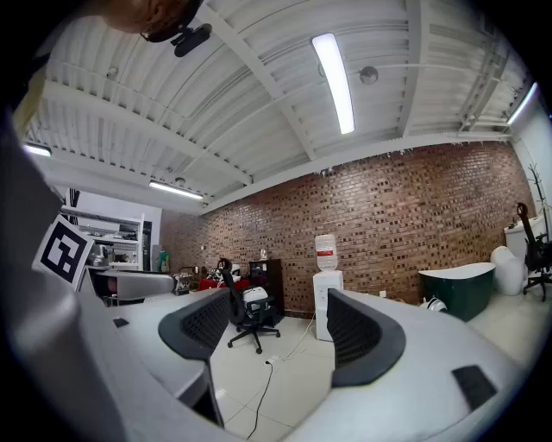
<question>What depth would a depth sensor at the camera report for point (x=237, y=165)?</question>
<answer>That's 2.5 m.</answer>
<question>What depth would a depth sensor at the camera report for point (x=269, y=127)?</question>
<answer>That's 1.7 m.</answer>
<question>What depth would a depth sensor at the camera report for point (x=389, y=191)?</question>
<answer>That's 1.5 m.</answer>
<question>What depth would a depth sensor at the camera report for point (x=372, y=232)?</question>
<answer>That's 1.6 m.</answer>
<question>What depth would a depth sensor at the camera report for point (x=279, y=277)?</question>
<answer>That's 2.1 m.</answer>
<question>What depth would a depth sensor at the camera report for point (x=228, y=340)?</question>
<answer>That's 1.3 m.</answer>
